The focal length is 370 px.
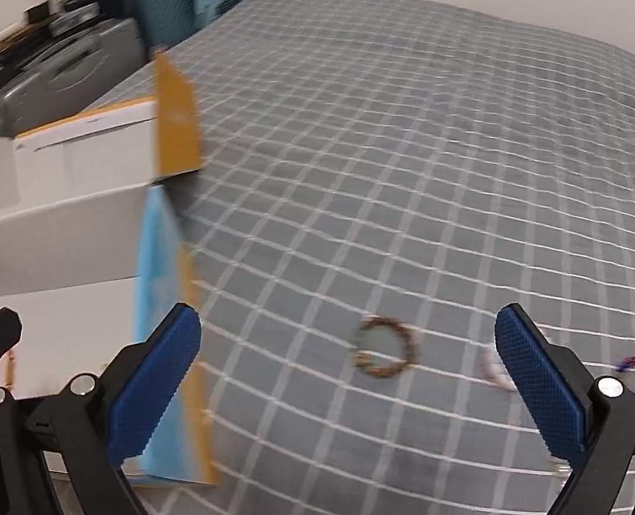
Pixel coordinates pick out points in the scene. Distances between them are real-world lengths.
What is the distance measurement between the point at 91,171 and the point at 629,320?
74.1cm

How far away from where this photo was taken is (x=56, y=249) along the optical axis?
1.035 feet

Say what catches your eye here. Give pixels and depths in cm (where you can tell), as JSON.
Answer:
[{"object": "grey checked bedspread", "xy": [431, 154], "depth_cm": 49.6}, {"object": "pink bracelet", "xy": [491, 370]}, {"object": "brown beaded bracelet", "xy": [382, 354]}]

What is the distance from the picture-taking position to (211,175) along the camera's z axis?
487 millimetres

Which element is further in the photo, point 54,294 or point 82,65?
point 82,65

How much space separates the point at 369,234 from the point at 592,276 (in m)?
0.272

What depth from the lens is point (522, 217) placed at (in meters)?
0.406

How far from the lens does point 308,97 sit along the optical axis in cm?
62.0

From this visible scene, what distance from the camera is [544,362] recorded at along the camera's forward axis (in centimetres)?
7.5

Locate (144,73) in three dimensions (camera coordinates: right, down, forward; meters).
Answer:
(-0.446, -0.438, 0.756)

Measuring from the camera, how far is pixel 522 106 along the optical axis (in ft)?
1.882

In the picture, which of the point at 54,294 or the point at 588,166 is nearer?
the point at 54,294

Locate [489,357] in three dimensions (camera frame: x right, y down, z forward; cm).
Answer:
(15.1, 9.4, 29.6)

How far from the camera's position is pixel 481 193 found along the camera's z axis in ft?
1.436

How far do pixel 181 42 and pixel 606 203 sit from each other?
1.066 meters

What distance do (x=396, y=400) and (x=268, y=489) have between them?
129mm

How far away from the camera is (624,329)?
0.941ft

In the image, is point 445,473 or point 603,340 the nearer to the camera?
point 445,473
